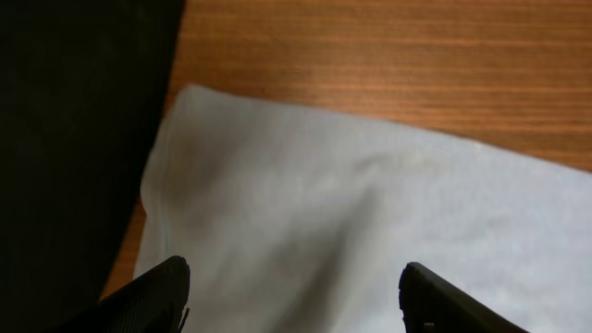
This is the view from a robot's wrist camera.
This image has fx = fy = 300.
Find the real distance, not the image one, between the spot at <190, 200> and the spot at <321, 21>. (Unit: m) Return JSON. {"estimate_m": 0.107}
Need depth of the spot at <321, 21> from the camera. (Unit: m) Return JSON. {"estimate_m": 0.144}
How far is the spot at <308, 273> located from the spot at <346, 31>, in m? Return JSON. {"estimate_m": 0.121}
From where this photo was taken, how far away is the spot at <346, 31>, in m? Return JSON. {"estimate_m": 0.145}
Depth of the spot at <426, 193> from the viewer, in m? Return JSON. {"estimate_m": 0.153}
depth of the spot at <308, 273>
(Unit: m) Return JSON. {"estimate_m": 0.151}
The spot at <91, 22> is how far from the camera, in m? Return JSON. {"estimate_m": 0.128}
